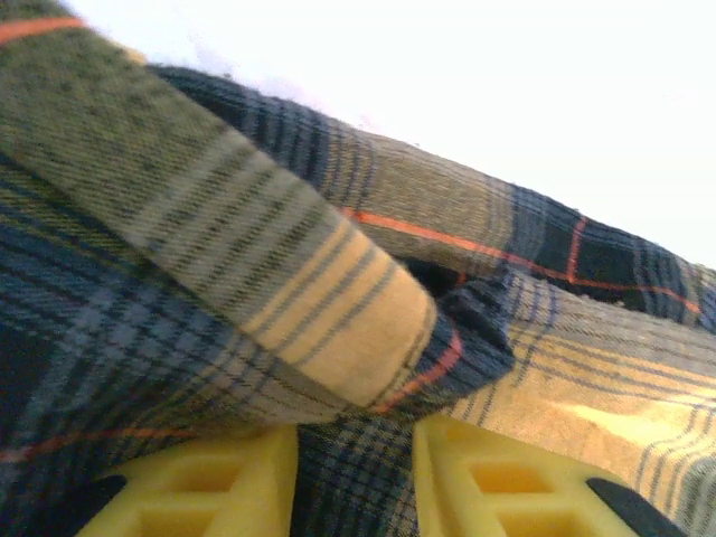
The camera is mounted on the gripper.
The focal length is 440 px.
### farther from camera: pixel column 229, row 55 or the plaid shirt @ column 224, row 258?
Pixel column 229, row 55.

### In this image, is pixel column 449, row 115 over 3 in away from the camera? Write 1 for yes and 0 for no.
1

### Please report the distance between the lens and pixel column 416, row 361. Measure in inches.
2.6 in.

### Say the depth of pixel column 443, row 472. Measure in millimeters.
67 mm.

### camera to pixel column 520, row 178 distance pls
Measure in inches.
5.0 in.

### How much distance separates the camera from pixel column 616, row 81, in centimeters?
14.1 cm.

